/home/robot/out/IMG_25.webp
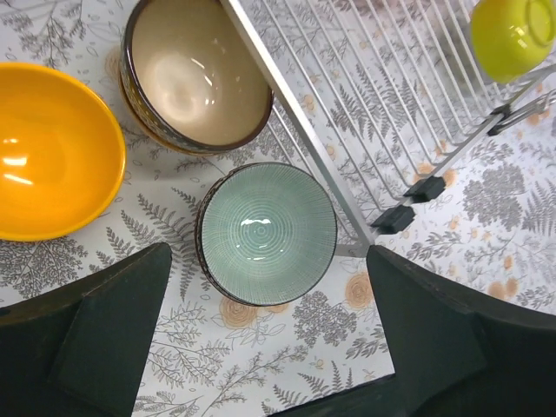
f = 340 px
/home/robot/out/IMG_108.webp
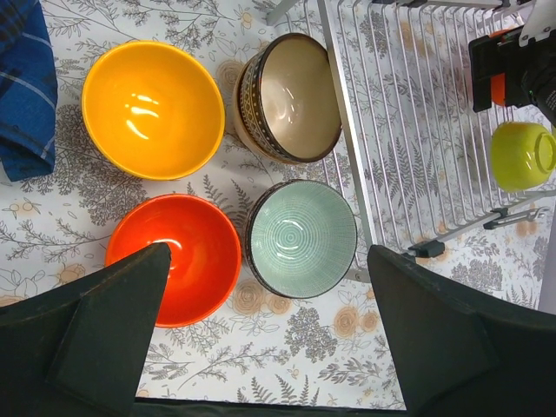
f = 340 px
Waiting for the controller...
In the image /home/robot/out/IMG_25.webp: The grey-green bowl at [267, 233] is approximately 0.114m in width.
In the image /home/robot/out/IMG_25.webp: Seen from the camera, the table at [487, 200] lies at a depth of 0.497m.
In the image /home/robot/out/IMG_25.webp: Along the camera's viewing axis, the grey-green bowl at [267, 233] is 0.292m out.
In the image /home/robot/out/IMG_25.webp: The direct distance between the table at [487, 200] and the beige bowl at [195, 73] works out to 0.450m.
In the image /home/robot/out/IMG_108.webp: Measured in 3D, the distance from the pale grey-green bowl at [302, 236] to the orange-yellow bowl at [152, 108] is 0.187m.
